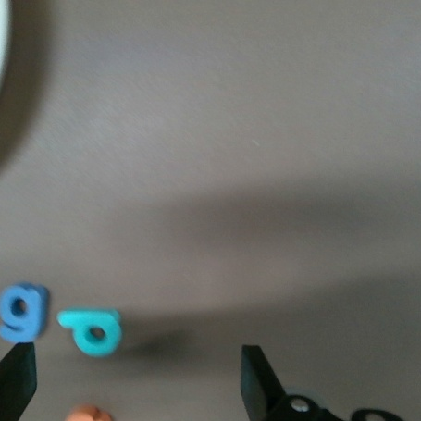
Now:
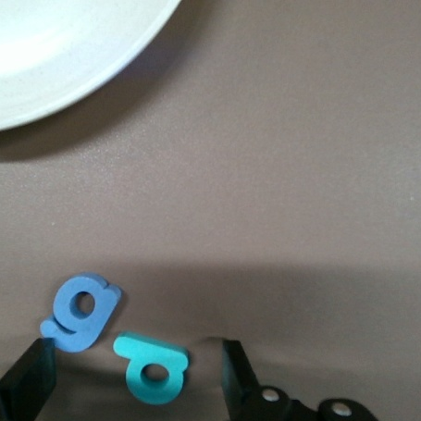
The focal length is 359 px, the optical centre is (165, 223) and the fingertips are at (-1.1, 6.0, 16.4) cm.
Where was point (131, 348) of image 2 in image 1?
[71, 318]
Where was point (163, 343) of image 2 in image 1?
[91, 309]
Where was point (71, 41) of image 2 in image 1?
out of view
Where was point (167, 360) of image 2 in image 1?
[100, 320]
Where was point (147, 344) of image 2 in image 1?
[80, 313]
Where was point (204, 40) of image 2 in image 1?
[51, 58]
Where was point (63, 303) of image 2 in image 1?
[6, 311]
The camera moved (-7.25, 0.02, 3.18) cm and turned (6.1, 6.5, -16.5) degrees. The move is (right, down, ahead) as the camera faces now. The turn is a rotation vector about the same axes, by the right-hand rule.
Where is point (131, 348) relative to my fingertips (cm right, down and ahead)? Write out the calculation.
Match in image 1: (71, 318)
Lens distortion: small
Without the rotation = (71, 318) rotated by (-6.1, -6.5, 16.5) degrees = (-8, 325)
Shift in x = -8 - 131 = -139 px
Pixels from centre = -8 - 165 = -173 px
Depth = (focal length · move right - pixels from centre · move ahead) / shift = (359 · (-7.25) - (-173) · 3.18) / (-139) = (-2602.75 - (-550.14)) / (-139) = -2052.61 / (-139) = 14.8 cm
Right of the camera = (x - centre x) · depth / focal length = (131 - 165) · 14.8 / 359 = -1.4 cm
Down from the camera = (y - centre y) · depth / focal length = (348 - 223) · 14.8 / 359 = 5.2 cm
Offset = (right, down, depth) - fingertips = (-1.4, 5.2, 14.8) - (-1.1, 6.0, 16.4) = (-0.3, -0.8, -1.6) cm
Would the fingertips close on that exact spot? maybe
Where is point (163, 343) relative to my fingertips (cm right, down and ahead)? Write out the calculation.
Match in image 1: (91, 309)
Lens distortion: small
Without the rotation = (91, 309) rotated by (-6.1, -6.5, 16.5) degrees = (16, 321)
Shift in x = 16 - 163 = -147 px
Pixels from centre = 16 - 165 = -149 px
Depth = (focal length · move right - pixels from centre · move ahead) / shift = (359 · (-7.25) - (-149) · 3.18) / (-147) = (-2602.75 - (-473.82)) / (-147) = -2128.93 / (-147) = 14.5 cm
Right of the camera = (x - centre x) · depth / focal length = (163 - 165) · 14.5 / 359 = -0.1 cm
Down from the camera = (y - centre y) · depth / focal length = (343 - 223) · 14.5 / 359 = 4.8 cm
Offset = (right, down, depth) - fingertips = (-0.1, 4.8, 14.5) - (-1.1, 6.0, 16.4) = (1.0, -1.2, -1.9) cm
Would the fingertips close on that exact spot? maybe
